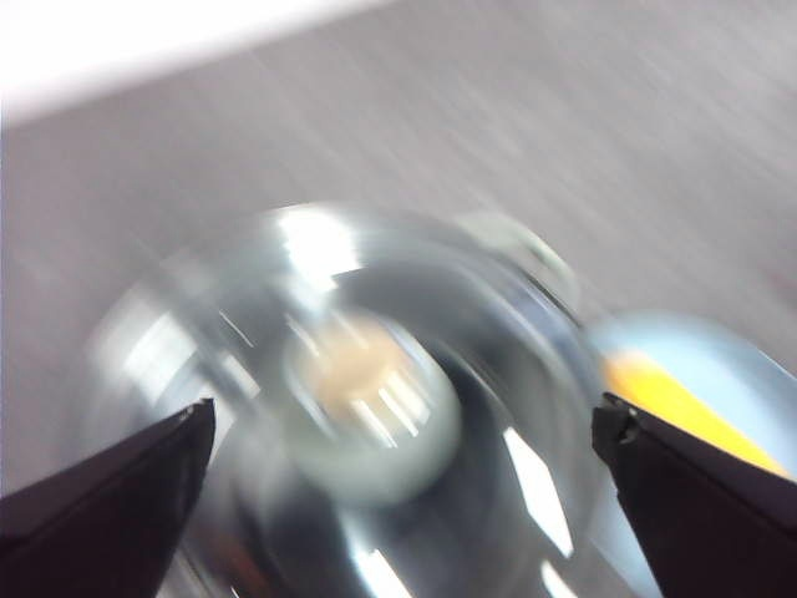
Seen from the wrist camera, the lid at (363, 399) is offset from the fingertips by 1.9 cm to the left.
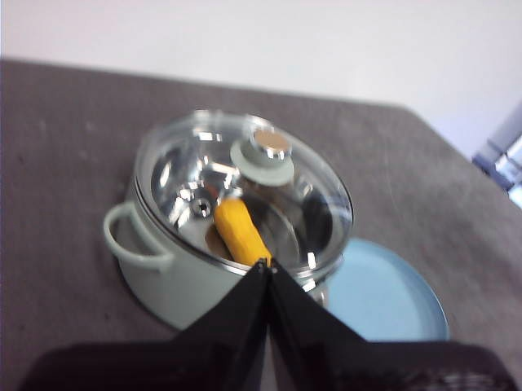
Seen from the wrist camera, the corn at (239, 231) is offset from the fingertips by 3.1 cm to the left.
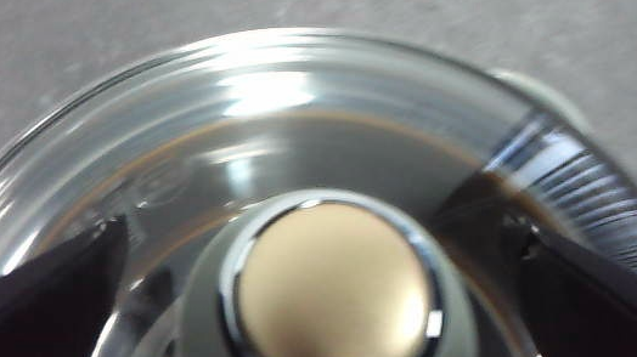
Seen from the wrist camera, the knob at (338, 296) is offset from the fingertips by 0.5 cm to the right.
